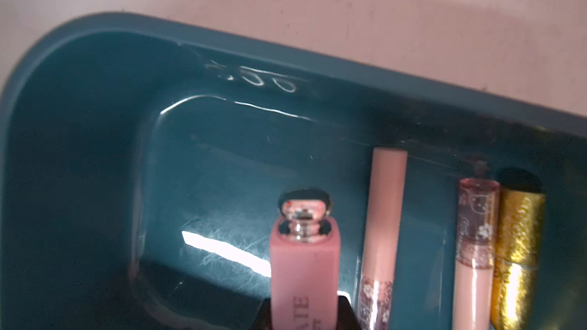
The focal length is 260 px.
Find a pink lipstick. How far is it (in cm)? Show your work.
Position in the image: (305, 252)
Edges: (270, 292), (337, 292)
Size in the image = 337 − 270 = 67 px
Physical size ≈ 1.8 cm
Depth = focal length × physical size ÷ size in the image = 260 × 1.8 ÷ 67 = 7.0 cm
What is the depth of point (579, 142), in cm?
8.2
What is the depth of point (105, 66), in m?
0.11
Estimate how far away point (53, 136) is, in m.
0.11
